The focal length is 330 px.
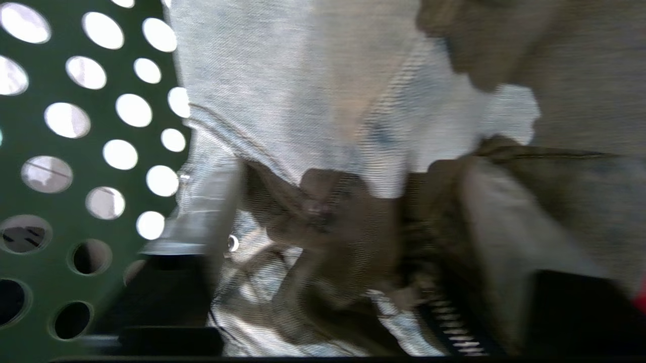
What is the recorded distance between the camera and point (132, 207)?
176 mm
